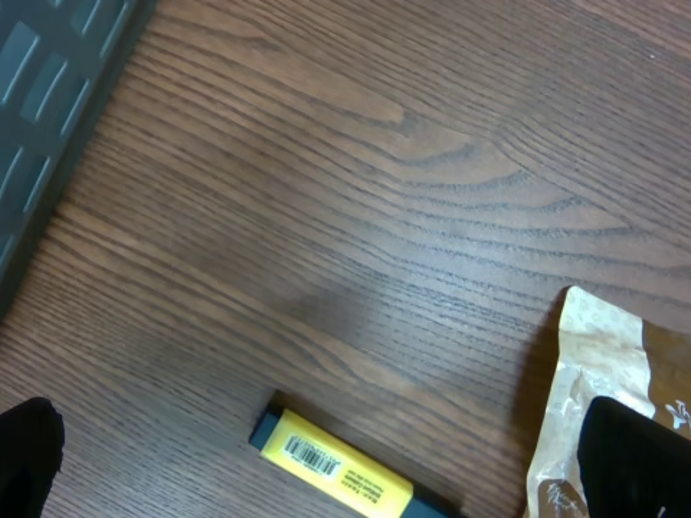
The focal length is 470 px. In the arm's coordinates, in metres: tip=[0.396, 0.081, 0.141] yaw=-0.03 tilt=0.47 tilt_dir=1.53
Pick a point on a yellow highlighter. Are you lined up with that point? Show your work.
Yellow highlighter: at (295, 443)
Spot straight below the gripper: (307, 330)
Offset right in the picture ≈ -0.004 m
Offset up in the picture ≈ -0.053 m
Picture right, in the arm's axes = (cos(yaw), sin(yaw)) = (cos(-0.03), sin(-0.03)) = (1.000, -0.030)
Picture up, in the arm's axes = (-sin(yaw), cos(yaw)) = (0.030, 1.000)
Move = offset right × picture right + offset up × picture up = -0.004 × (1.000, -0.030) + (-0.053) × (0.030, 1.000) = (-0.006, -0.053) m
Goal = tip + move = (0.396, 0.081) + (-0.006, -0.053) = (0.390, 0.028) m
Length of the move = √((-0.006)² + (-0.053)²) = 0.053 m
Lined up (within 0.02 m)? 0.053 ≥ 0.02, so no
